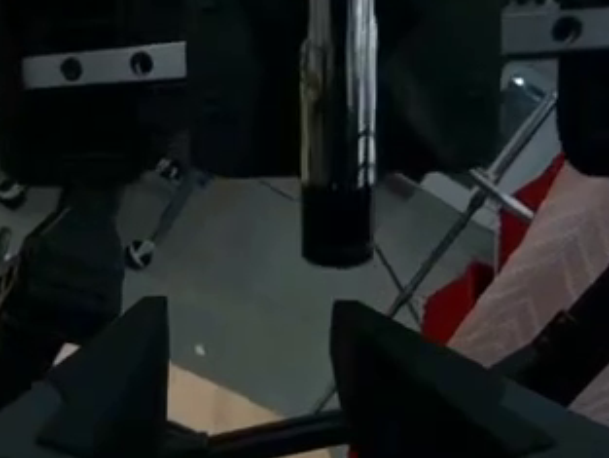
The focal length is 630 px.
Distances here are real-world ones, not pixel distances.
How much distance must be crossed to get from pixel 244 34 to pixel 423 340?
3.00 inches

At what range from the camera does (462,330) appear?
136.3 centimetres

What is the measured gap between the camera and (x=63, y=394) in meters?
0.07

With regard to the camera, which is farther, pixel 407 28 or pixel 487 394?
pixel 407 28

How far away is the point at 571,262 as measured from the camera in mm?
1241

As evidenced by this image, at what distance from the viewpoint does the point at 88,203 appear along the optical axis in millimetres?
458

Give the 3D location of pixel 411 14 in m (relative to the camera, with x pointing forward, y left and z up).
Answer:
(0.130, -0.021, 0.043)

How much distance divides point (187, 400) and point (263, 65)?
0.56 m

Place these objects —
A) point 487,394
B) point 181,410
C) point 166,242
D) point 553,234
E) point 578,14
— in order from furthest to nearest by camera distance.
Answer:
point 166,242 → point 553,234 → point 181,410 → point 578,14 → point 487,394

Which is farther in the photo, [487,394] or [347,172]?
[347,172]

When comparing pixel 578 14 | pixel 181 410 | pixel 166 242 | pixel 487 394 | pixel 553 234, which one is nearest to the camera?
pixel 487 394

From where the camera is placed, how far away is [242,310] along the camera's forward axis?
299.6 centimetres

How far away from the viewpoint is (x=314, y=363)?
9.646 ft

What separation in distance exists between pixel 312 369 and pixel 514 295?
172.0cm

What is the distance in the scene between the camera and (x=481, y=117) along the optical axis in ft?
0.43

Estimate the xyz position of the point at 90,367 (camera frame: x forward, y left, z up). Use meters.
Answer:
(0.075, 0.026, -0.017)

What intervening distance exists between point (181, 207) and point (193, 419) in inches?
110.11

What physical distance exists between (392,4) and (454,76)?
1.9cm

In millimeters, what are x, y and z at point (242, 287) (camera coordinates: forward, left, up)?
(3204, 323, -296)

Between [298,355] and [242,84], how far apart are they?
285.7 cm

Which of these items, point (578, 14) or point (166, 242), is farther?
point (166, 242)

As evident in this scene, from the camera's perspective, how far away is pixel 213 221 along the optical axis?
3740mm

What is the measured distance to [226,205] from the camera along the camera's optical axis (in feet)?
13.47
